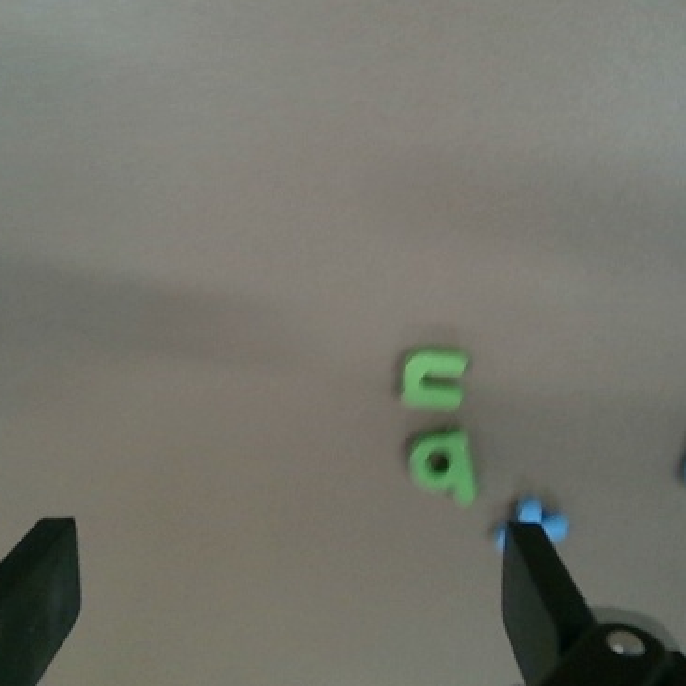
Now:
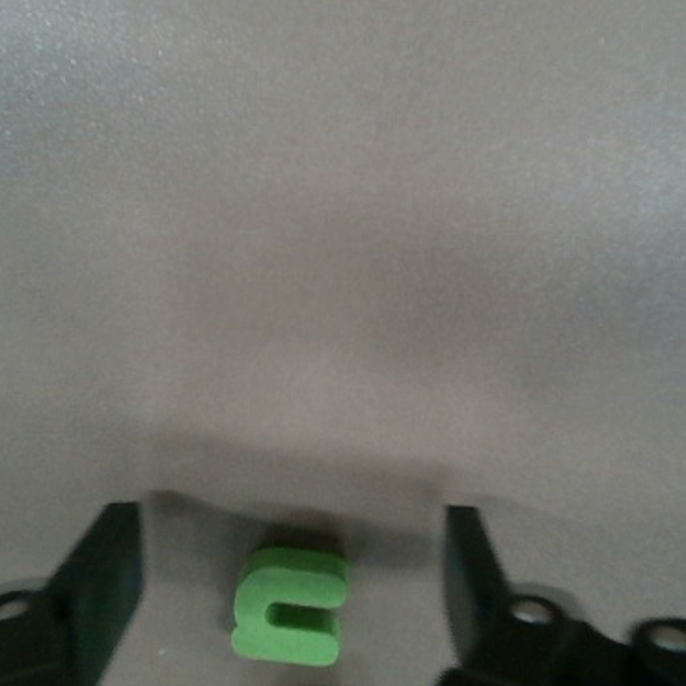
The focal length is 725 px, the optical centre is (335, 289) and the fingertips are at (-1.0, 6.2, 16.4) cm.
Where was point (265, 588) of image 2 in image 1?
[420, 366]
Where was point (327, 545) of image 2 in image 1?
[452, 345]
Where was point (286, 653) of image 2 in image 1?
[431, 405]
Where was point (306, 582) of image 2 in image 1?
[442, 363]
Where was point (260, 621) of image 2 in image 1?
[416, 387]
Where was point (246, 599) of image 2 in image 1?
[410, 373]
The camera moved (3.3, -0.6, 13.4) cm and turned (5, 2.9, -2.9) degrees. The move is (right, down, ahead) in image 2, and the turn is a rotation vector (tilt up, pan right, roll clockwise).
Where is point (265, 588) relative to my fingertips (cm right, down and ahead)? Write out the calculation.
In image 1: (420, 366)
Lens distortion: small
Corrected for the turn = (420, 366) rotated by (-5, -2.9, 2.9) degrees = (378, 434)
Disparity in y = 434 - 588 = -154 px
Pixels from centre = 434 - 289 = 145 px
Depth = (focal length * move down - pixels from centre * move ahead) / disparity = (725 * (-0.6) - 145 * 13.4) / (-154) = (-435 - 1943) / (-154) = -2378 / (-154) = 15.4 cm
Right of the camera = (x - centre x) * depth / focal length = (265 - 335) * 15.4 / 725 = -1.5 cm
Down from the camera = (y - centre y) * depth / focal length = (588 - 289) * 15.4 / 725 = 6.4 cm
Offset = (right, down, depth) - fingertips = (-1.5, 6.4, 15.4) - (-1.0, 6.2, 16.4) = (-0.5, 0.2, -1.0) cm
Between the fingers? yes
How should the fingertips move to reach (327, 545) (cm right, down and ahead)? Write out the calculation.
In image 1: (452, 345)
Lens distortion: small
Corrected for the turn = (452, 345) rotated by (-5, -2.9, 2.9) degrees = (411, 414)
Disparity in y = 414 - 545 = -131 px
Pixels from centre = 414 - 289 = 125 px
Depth = (focal length * move down - pixels from centre * move ahead) / disparity = (725 * (-0.6) - 125 * 13.4) / (-131) = (-435 - 1675) / (-131) = -2110 / (-131) = 16.1 cm
Right of the camera = (x - centre x) * depth / focal length = (327 - 335) * 16.1 / 725 = -0.2 cm
Down from the camera = (y - centre y) * depth / focal length = (545 - 289) * 16.1 / 725 = 5.7 cm
Offset = (right, down, depth) - fingertips = (-0.2, 5.7, 16.1) - (-1.0, 6.2, 16.4) = (0.8, -0.5, -0.3) cm
Between the fingers? yes
